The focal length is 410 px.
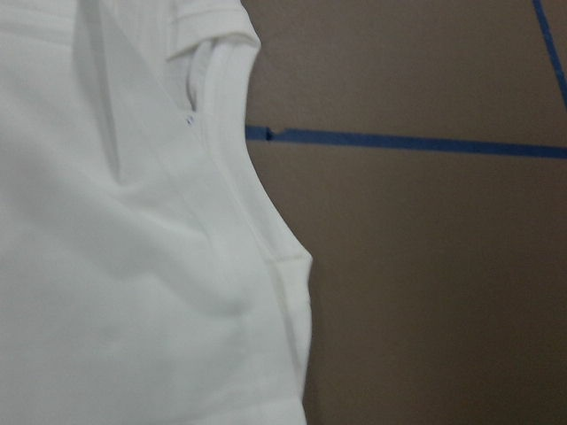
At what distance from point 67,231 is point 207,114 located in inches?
4.04

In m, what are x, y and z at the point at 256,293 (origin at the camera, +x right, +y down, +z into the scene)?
(-0.015, 0.044, 0.221)

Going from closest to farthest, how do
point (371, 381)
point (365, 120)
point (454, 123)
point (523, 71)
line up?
point (371, 381), point (365, 120), point (454, 123), point (523, 71)

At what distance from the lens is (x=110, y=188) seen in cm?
21.8

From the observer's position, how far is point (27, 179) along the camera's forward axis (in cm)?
20.9

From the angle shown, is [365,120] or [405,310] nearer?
[405,310]

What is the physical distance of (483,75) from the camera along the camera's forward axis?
1.090 feet

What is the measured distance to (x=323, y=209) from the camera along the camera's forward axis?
255 millimetres

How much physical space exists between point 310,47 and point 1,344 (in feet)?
0.835

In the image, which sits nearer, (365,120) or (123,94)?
(123,94)

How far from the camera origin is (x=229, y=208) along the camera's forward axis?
0.234m

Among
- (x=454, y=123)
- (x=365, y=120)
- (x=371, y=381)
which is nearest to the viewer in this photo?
(x=371, y=381)

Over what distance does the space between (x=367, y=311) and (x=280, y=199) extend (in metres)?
0.084

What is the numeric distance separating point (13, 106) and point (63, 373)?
14.2cm

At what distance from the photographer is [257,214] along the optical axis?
0.240 metres

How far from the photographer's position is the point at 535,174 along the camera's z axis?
31.4cm

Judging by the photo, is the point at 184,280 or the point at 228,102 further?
the point at 228,102

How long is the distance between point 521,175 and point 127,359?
295 mm

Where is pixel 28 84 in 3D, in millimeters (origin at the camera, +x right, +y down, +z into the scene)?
(-141, -70, 225)

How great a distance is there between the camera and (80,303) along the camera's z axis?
19.7 cm

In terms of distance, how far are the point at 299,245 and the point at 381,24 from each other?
0.639 ft

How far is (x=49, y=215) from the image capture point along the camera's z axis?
0.676 feet

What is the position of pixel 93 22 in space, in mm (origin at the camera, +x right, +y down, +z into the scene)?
(-116, -115, 248)
